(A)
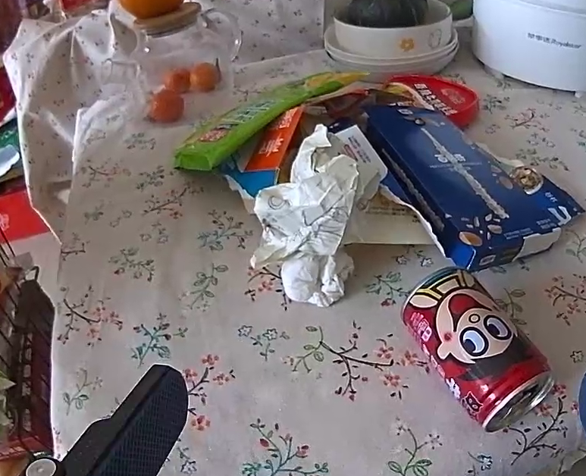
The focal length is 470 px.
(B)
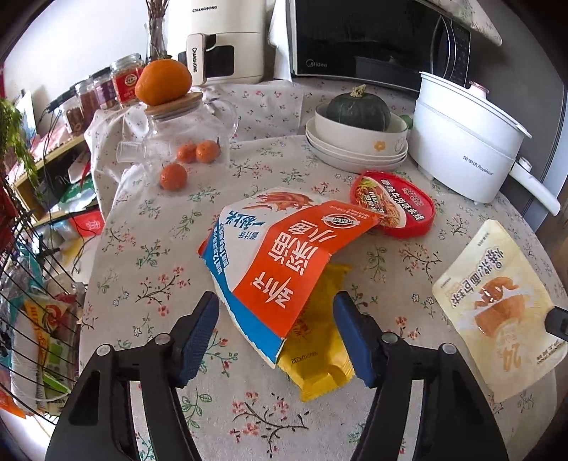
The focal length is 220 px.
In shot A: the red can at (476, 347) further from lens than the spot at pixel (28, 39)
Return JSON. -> {"answer": false}
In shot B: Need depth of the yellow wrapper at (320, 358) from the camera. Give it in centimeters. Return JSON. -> {"answer_cm": 12}
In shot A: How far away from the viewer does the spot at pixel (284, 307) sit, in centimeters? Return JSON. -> {"answer_cm": 31}
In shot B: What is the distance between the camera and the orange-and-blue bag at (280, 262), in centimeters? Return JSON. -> {"answer_cm": 13}
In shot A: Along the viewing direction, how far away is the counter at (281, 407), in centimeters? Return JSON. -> {"answer_cm": 26}
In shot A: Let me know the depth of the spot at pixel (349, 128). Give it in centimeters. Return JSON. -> {"answer_cm": 35}
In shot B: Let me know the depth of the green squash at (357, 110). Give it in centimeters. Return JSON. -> {"answer_cm": 25}
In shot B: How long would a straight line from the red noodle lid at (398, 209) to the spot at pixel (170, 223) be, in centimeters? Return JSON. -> {"answer_cm": 27}
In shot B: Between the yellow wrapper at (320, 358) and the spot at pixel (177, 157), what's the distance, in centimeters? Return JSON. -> {"answer_cm": 33}
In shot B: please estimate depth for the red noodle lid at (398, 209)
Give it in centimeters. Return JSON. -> {"answer_cm": 23}
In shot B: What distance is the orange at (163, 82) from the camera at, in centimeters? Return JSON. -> {"answer_cm": 19}
